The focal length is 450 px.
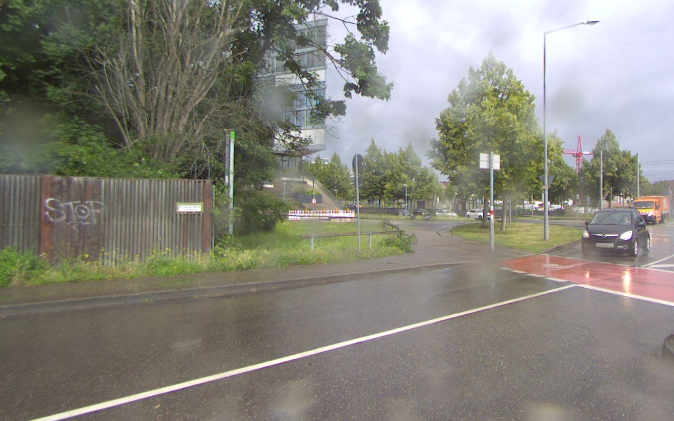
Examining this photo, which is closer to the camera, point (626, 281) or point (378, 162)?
point (626, 281)

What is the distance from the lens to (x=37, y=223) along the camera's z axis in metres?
9.65

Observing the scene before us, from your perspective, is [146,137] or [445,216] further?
[445,216]

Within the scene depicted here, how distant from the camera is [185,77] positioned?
37.7ft

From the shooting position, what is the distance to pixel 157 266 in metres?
10.1

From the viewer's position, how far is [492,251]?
1520 centimetres

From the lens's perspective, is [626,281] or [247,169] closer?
[626,281]

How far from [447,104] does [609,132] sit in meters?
58.2

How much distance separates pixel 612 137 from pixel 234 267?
269ft

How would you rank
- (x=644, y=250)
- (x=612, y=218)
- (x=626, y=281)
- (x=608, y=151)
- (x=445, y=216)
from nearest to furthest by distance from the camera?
(x=644, y=250) < (x=626, y=281) < (x=612, y=218) < (x=445, y=216) < (x=608, y=151)

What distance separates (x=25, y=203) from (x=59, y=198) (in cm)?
56

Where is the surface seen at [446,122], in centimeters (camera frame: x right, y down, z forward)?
(827, -635, 3252)

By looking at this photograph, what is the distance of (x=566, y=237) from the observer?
1902cm

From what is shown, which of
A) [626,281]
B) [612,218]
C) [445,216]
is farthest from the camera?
[445,216]

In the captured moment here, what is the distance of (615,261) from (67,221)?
51.5ft

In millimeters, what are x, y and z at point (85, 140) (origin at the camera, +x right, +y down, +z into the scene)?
(-6067, -1654, 11401)

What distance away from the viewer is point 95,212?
10079mm

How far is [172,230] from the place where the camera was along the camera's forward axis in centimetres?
1080

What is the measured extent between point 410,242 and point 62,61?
37.9ft

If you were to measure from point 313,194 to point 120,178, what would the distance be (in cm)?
4101

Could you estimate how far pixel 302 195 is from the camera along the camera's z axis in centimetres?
5131

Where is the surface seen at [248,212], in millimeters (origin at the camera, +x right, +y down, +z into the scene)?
(-4793, 81, 25121)

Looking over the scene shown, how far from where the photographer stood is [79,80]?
12030mm
